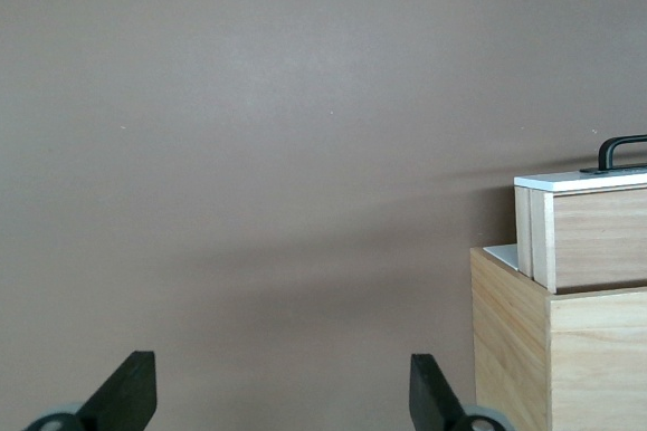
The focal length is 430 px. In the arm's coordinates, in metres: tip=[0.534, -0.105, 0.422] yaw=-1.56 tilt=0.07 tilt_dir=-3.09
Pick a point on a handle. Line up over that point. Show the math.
Handle: at (610, 144)
Where the gripper would land: (303, 193)
Gap right in the picture ≈ 0.312 m
Gap up in the picture ≈ 0.068 m
Picture right, in the arm's axes = (cos(yaw), sin(yaw)) = (cos(-1.56), sin(-1.56)) = (0.011, -1.000)
Picture up, in the arm's axes = (-sin(yaw), cos(yaw)) = (1.000, 0.011)
Move = gap right × picture right + gap up × picture up = 0.312 × (0.011, -1.000) + 0.068 × (1.000, 0.011) = (0.071, -0.311) m
New position = tip + move = (0.534, -0.105) + (0.071, -0.311) = (0.605, -0.416) m
Distance to move = √(0.071² + (-0.311)²) = 0.319 m
Lined up already (within 0.02 m)? 0.319 ≥ 0.02, so no
